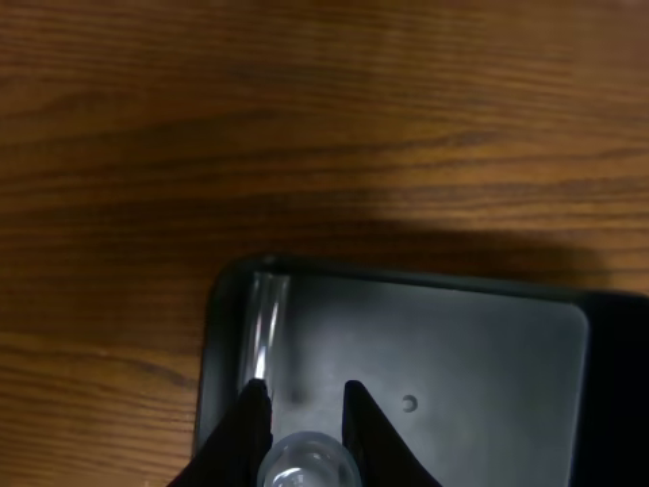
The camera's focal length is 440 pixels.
What's the camera's distance to the black tray at <490, 353>, in centimeters? Round it. Number only. It may not be in the frame, in which case answer NOT_FOUND.
21
Is the spot at <365, 399> or the spot at <152, 367> the nearer one?
spot at <365, 399>
